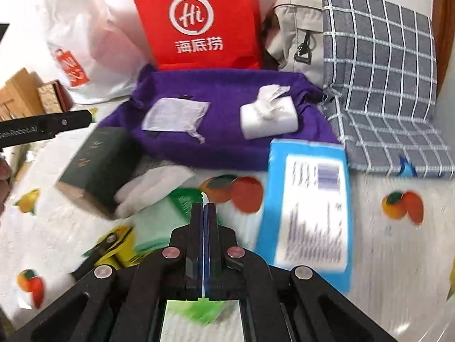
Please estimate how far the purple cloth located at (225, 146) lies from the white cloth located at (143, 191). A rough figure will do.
about 11 cm

